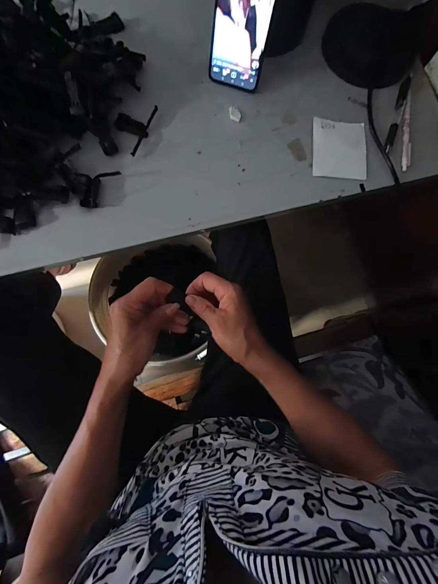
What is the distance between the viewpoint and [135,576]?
0.180 metres

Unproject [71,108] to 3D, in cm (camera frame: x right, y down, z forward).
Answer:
(-19.3, -24.0, 35.7)

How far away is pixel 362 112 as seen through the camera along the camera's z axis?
43.3 centimetres

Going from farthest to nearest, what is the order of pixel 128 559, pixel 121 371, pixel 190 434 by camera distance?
pixel 190 434 > pixel 121 371 > pixel 128 559

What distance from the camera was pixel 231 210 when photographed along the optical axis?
39.9cm

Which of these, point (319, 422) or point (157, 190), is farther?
point (157, 190)

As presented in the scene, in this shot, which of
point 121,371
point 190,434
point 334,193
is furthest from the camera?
point 334,193

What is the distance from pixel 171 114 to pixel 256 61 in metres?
0.142

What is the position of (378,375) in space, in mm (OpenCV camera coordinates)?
(282, 149, 485)

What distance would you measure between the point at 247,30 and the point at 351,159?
0.227 metres

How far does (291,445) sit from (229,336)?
186mm

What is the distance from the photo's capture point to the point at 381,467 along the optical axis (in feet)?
0.999

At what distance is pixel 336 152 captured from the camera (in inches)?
16.44

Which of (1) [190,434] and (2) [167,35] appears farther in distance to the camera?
(2) [167,35]

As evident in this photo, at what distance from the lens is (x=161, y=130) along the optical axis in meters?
0.411

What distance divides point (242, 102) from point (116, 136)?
0.200 meters

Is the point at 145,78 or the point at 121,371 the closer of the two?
the point at 121,371

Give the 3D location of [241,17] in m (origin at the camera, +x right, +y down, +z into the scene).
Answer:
(0.029, -0.359, 0.359)

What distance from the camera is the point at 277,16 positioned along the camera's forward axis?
40.4cm

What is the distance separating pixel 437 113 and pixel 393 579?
59.1 centimetres

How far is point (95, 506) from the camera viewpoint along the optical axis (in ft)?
0.979

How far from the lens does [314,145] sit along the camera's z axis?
0.417m

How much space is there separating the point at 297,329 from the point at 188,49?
0.772 metres
